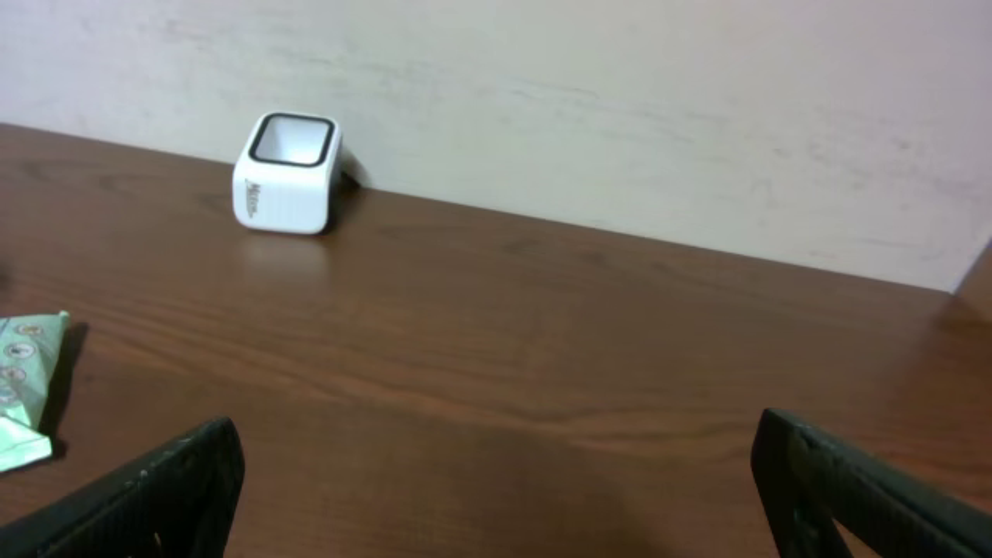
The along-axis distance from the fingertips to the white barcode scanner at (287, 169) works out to 383 mm.
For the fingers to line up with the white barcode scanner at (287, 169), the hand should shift 189 mm to the left.
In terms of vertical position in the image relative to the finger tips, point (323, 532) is further down.
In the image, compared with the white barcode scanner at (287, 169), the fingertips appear lower.
